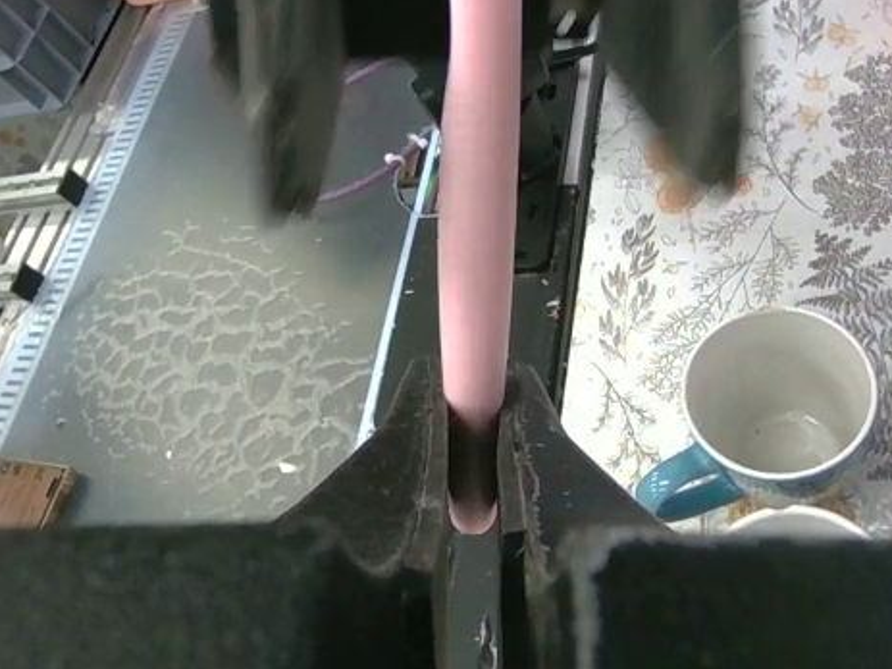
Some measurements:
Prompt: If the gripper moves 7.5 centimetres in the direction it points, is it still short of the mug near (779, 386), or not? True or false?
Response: True

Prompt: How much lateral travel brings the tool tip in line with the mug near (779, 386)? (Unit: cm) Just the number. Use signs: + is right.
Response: +15.2

